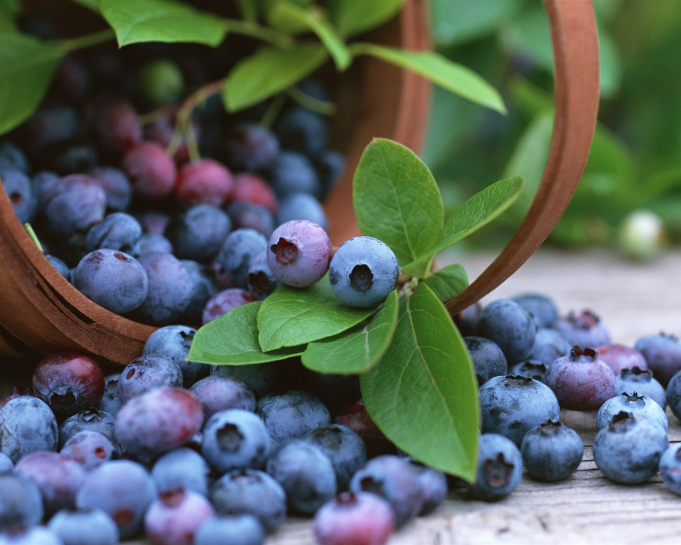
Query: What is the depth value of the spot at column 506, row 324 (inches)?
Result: 9 in
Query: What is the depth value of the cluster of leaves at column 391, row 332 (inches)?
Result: 7 in
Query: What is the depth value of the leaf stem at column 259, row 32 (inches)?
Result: 12 in
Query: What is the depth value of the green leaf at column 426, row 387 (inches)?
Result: 8 in
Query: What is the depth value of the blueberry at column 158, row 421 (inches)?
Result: 7 in
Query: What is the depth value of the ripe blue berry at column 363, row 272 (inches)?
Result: 8 in
